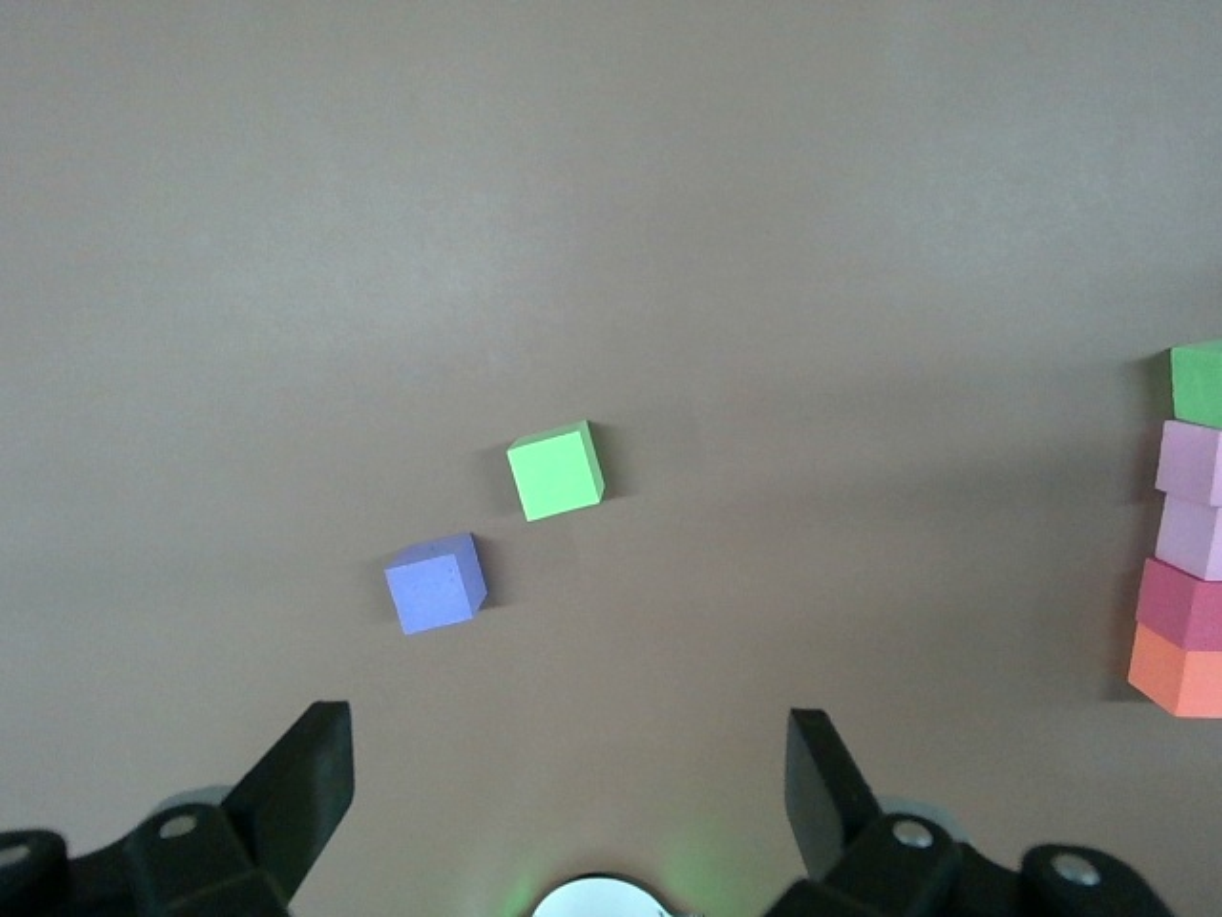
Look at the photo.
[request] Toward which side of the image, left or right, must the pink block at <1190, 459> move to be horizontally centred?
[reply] left
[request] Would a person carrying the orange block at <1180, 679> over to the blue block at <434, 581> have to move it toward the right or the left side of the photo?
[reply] left
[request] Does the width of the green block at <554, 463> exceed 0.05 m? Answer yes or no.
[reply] Yes
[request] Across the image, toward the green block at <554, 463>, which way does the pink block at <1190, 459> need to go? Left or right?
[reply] left
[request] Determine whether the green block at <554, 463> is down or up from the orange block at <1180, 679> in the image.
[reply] up
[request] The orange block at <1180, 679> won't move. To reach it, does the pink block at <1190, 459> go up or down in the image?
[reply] down
